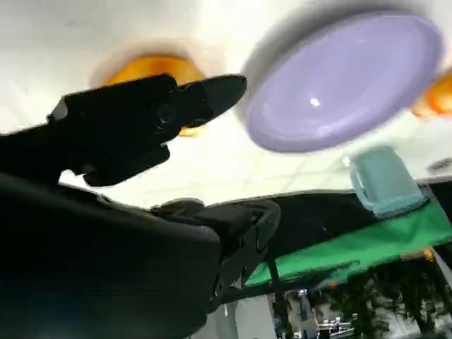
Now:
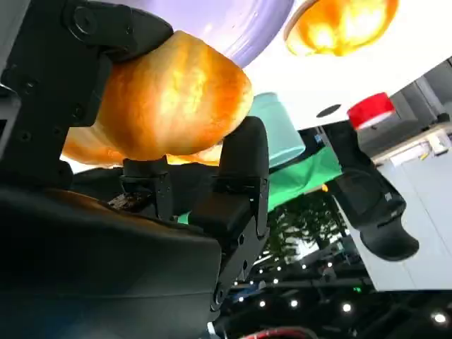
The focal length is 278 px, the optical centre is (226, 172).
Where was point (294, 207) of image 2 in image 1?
[385, 275]
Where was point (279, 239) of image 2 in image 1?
[367, 309]
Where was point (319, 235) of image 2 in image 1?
[420, 312]
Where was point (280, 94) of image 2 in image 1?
[396, 147]
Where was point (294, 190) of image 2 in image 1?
[395, 246]
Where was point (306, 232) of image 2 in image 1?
[402, 305]
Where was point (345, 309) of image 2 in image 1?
out of view
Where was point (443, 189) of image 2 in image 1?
out of view
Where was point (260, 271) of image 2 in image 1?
out of view
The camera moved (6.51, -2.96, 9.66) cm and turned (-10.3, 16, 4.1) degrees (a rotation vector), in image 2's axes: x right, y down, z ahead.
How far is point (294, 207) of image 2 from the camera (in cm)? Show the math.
In image 1: (385, 275)
Lens distortion: small
Without the rotation = (385, 275) rotated by (10.3, -16, -4.1) degrees = (294, 206)
Parallax in y = 206 - 207 = -1 px, too small to triangulate
Depth by eye ≈ 475.8 cm
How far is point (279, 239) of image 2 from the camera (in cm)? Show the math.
In image 1: (367, 309)
Lens distortion: small
Without the rotation = (367, 309) rotated by (10.3, -16, -4.1) degrees = (280, 236)
Parallax in y = 236 - 239 = -3 px, too small to triangulate
Depth by eye ≈ 472.3 cm
